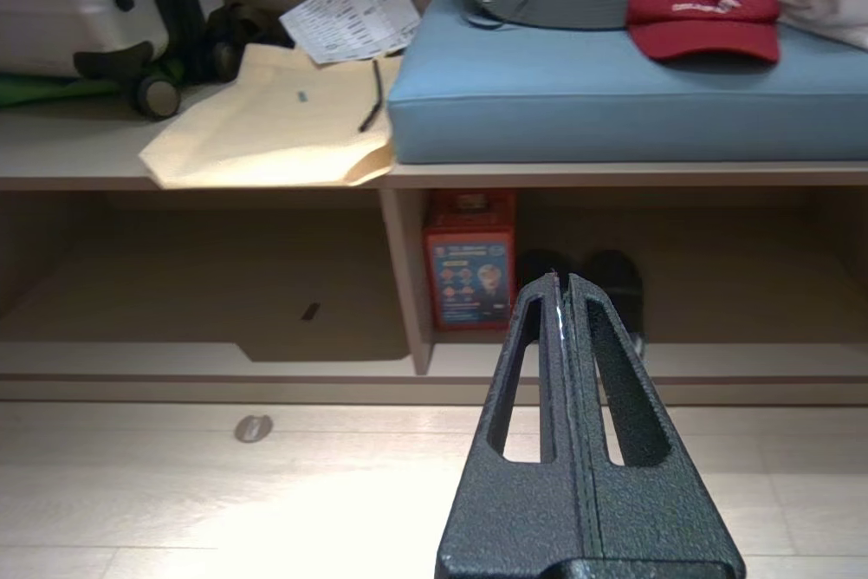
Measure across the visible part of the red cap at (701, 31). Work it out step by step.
True size: about 17.5 cm
Opposite edges: (629, 31), (776, 31)
Size in pixels = 776 - 629 = 147 px
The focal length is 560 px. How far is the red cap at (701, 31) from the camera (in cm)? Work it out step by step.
Distance = focal length * true size / size in pixels = 560 * 17.5 / 147 = 66.7 cm
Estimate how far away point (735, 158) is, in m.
0.670
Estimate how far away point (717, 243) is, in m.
1.121
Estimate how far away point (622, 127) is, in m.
0.650
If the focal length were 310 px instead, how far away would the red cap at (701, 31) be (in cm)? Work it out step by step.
Distance = focal length * true size / size in pixels = 310 * 17.5 / 147 = 36.9 cm
